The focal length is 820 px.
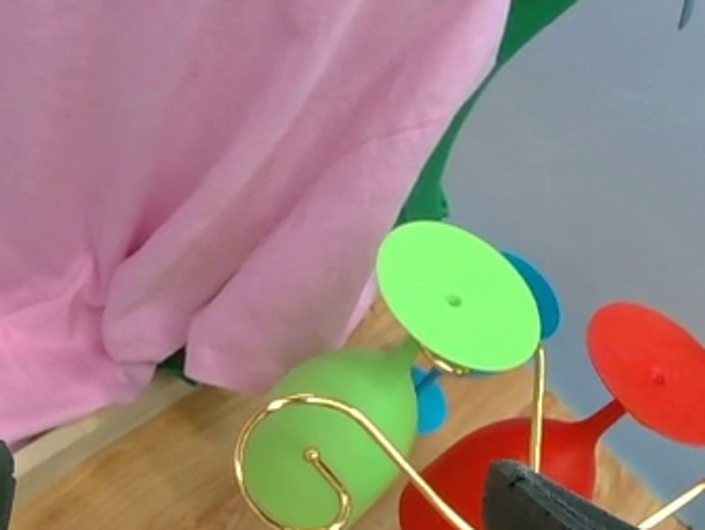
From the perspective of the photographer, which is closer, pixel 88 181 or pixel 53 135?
pixel 53 135

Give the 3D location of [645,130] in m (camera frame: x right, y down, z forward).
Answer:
(0.247, -0.111, 0.753)

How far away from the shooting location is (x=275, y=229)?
0.44m

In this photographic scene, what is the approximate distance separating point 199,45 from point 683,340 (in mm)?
257

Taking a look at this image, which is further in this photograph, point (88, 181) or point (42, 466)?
point (42, 466)

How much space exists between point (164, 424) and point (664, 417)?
1.300ft

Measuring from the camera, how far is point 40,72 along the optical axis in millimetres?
401

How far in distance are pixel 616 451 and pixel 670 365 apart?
0.51m

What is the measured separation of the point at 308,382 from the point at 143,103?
0.529 feet

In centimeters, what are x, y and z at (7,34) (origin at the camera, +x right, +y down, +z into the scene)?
(-16.4, -11.0, 38.5)

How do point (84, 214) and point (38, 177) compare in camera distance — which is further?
point (84, 214)

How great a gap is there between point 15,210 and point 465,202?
0.51m

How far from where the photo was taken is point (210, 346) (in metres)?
0.47

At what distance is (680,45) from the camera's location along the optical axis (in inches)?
28.02

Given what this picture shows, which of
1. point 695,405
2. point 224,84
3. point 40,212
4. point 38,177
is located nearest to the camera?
point 695,405

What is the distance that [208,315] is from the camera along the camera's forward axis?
0.47 metres

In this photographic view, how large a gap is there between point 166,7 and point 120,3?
0.070 feet

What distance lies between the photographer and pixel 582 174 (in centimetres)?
79.9

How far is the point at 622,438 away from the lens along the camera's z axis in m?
0.84

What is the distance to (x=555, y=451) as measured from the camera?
0.41m

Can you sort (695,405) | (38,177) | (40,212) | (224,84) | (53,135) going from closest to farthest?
(695,405) → (224,84) → (53,135) → (38,177) → (40,212)

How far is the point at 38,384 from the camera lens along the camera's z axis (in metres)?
0.54

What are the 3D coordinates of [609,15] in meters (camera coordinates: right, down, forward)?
(0.209, -0.202, 0.734)
